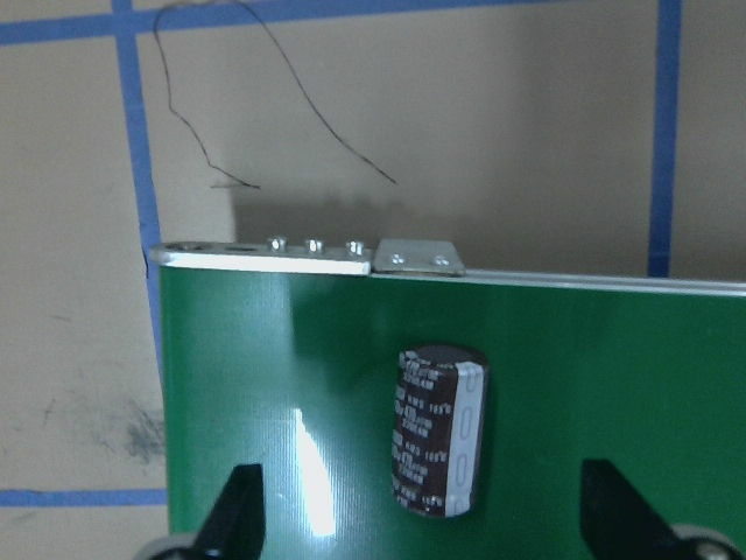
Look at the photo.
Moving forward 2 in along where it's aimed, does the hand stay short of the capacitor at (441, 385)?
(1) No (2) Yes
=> (1) No
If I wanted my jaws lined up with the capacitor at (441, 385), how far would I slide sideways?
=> right: 0.4 in
